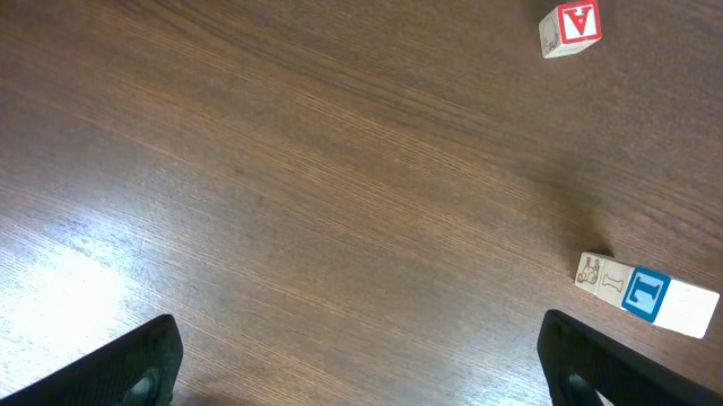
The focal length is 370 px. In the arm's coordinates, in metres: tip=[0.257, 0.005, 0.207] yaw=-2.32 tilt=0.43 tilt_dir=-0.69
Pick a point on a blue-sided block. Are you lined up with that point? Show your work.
Blue-sided block: pixel (649, 283)
Spot straight below the gripper: (368, 236)
Offset right in the picture ≈ 0.180 m
Offset up in the picture ≈ -0.021 m
Picture right, in the arm's axes = (cos(yaw), sin(yaw)) = (cos(-2.32), sin(-2.32)) = (-0.681, -0.732)
Picture up, in the arm's axes = (-sin(yaw), cos(yaw)) = (0.732, -0.681)
Move = offset right · picture right + offset up · picture up = 0.180 · (-0.681, -0.732) + (-0.021) · (0.732, -0.681) = (-0.138, -0.117) m
Goal = tip + move = (0.257, 0.005) + (-0.138, -0.117) = (0.119, -0.112) m
Length of the move = √((-0.138)² + (-0.117)²) = 0.181 m
Lined up (within 0.02 m)? 0.181 ≥ 0.02, so no
